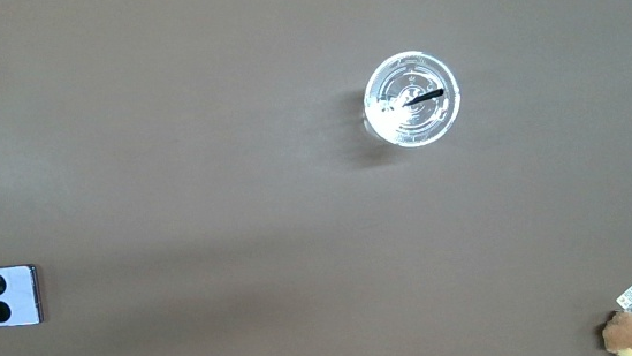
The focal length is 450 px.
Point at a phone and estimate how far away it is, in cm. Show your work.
Location: (13, 295)
Edges: (7, 266), (15, 326)
Span in pixels = sqrt((15 - 7)^2 + (326 - 266)^2) = 61 px
Actual span: about 8.6 cm
Depth = focal length * actual span / span in pixels = 450 * 8.6 / 61 = 63.4 cm
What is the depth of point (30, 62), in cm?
60.5
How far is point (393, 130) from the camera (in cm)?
46.0
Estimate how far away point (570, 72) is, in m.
0.578
